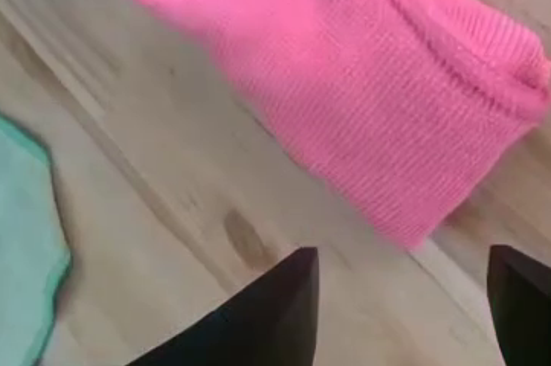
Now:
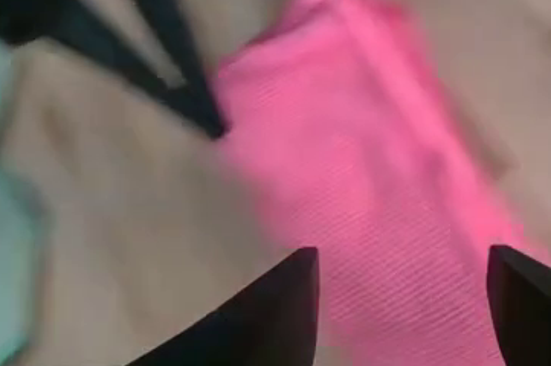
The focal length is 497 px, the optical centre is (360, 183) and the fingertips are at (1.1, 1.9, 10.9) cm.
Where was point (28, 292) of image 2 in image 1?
[55, 217]
